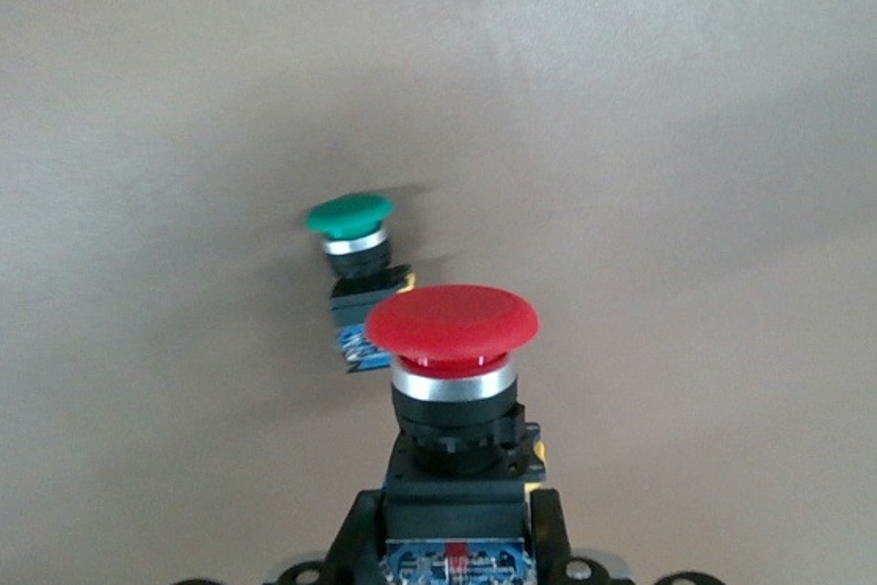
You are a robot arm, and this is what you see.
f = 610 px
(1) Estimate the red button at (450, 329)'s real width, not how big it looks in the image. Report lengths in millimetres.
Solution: approx. 40 millimetres
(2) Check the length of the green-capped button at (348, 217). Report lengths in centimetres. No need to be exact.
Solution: approx. 4 centimetres
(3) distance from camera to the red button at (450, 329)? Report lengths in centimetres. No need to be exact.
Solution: approx. 14 centimetres
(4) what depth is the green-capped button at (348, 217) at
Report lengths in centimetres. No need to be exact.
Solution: approx. 26 centimetres
